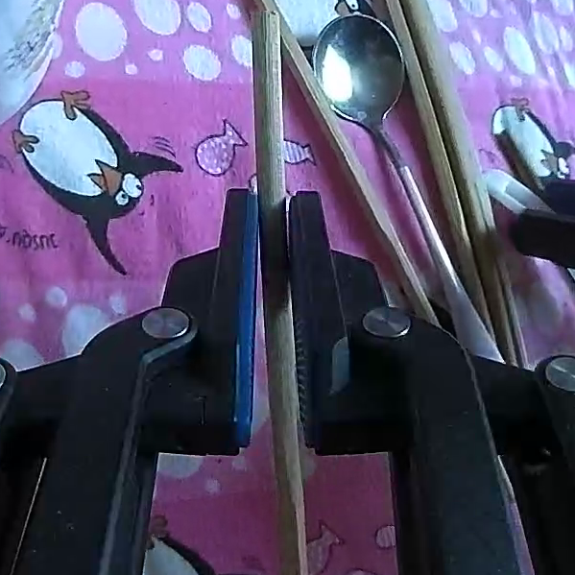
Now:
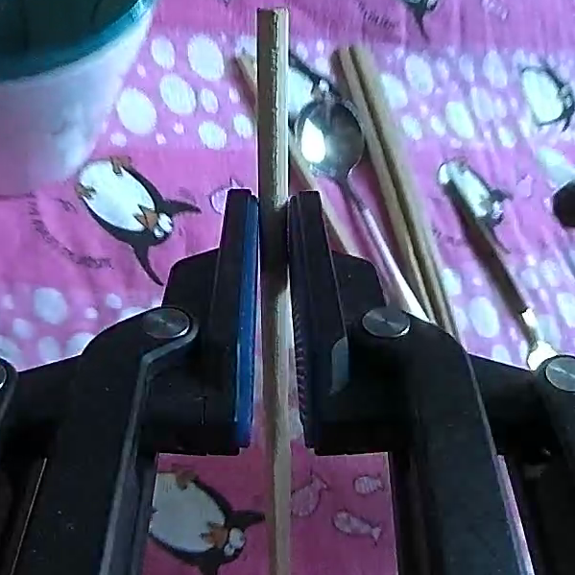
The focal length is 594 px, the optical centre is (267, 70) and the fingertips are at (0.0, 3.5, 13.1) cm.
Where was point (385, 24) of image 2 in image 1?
out of view
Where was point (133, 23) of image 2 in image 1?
out of view
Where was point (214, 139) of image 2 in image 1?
[204, 68]
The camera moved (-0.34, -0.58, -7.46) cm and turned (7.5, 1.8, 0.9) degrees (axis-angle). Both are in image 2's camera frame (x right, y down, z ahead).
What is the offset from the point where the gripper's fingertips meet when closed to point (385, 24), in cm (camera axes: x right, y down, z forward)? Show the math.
In image 1: out of view, so can't triangulate
Depth by eye ≈ 34.9 cm
Right of the camera = (x - centre x) · depth / focal length = (385 - 267) · 34.9 / 594 = 6.9 cm
Down from the camera = (y - centre y) · depth / focal length = (24 - 70) · 34.9 / 594 = -2.7 cm
From the fingertips = (right, down, depth) - fingertips = (6.9, -2.7, 34.9) - (0.0, 3.5, 13.1) = (6.9, -6.2, 21.8) cm
Between the fingers? no
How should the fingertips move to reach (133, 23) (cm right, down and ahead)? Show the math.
In image 1: out of view, so can't triangulate
Depth by eye ≈ 17.2 cm
Right of the camera = (x - centre x) · depth / focal length = (133 - 267) · 17.2 / 594 = -3.9 cm
Down from the camera = (y - centre y) · depth / focal length = (23 - 70) · 17.2 / 594 = -1.4 cm
From the fingertips = (right, down, depth) - fingertips = (-3.9, -1.4, 17.2) - (0.0, 3.5, 13.1) = (-3.9, -4.9, 4.1) cm
Between the fingers? no
